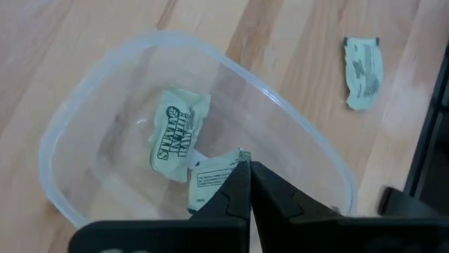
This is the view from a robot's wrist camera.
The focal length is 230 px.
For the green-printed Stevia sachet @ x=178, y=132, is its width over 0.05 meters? No
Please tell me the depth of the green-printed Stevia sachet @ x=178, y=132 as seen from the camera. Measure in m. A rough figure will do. Around 0.14 meters
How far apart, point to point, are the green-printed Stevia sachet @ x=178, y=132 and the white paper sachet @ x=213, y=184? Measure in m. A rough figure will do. Around 0.04 meters
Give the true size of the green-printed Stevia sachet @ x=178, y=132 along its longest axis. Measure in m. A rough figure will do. Around 0.05 meters
